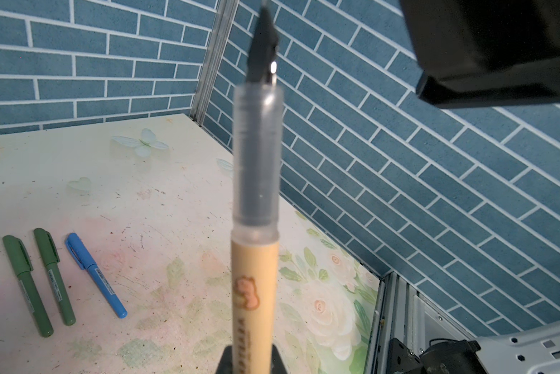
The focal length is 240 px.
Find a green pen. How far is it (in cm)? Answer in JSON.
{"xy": [15, 248], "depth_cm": 30.2}
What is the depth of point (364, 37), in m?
0.50
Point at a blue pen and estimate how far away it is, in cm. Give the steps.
Location: (75, 245)
Edges: (68, 235), (123, 317)
Size in the image = sqrt((123 - 68)^2 + (317 - 235)^2) = 99 px
Actual size ≈ 13.6 cm
Depth = focal length * actual size / size in the image = 240 * 13.6 / 99 = 33.0 cm
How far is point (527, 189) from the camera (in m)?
0.46
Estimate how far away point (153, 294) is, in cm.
34.6
